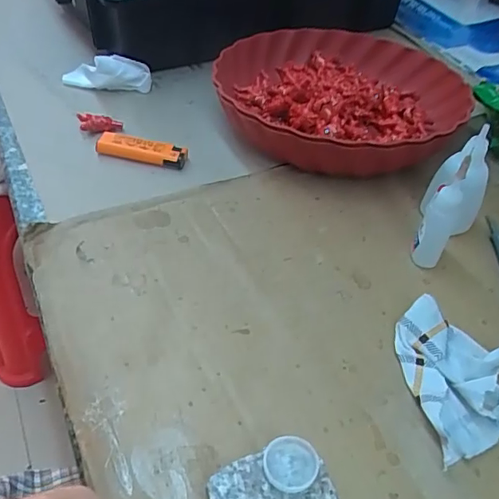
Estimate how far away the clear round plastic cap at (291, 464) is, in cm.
25.4
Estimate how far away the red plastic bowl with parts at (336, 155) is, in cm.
50.8
